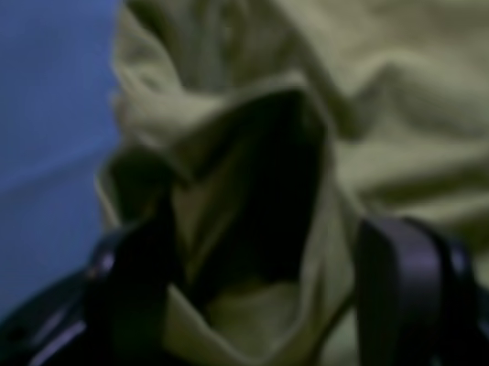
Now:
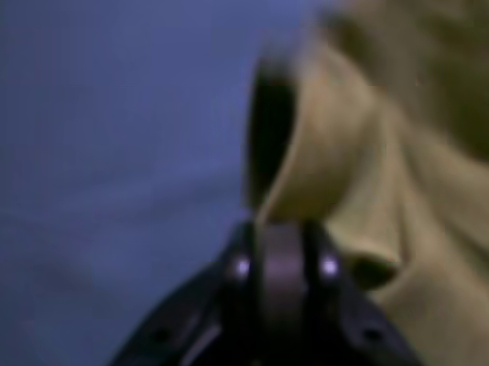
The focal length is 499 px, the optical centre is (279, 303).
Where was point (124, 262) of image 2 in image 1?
out of view
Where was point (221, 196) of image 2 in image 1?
[22, 182]
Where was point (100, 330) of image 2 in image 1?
out of view
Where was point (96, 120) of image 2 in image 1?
out of view
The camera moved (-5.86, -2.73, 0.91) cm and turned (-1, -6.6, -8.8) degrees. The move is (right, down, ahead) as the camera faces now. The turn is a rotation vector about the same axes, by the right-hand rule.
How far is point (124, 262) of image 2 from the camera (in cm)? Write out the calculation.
Same point in image 1: out of view, so can't triangulate
Depth by eye ≈ 26.1 cm
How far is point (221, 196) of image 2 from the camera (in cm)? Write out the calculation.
Same point in image 1: (22, 182)
Lens distortion: small
Corrected for the turn = (22, 182) rotated by (1, 6.6, 8.8) degrees = (110, 147)
Disparity in x = 110 − 221 = -111 px
Pixels from centre = 110 − 279 = -169 px
Depth = (focal length × move right − pixels from centre × move ahead) ÷ disparity = (499 × (-5.86) − (-169) × 0.91) ÷ (-111) = (-2924.14 − (-153.79)) ÷ (-111) = -2770.35 ÷ (-111) = 25.0 cm
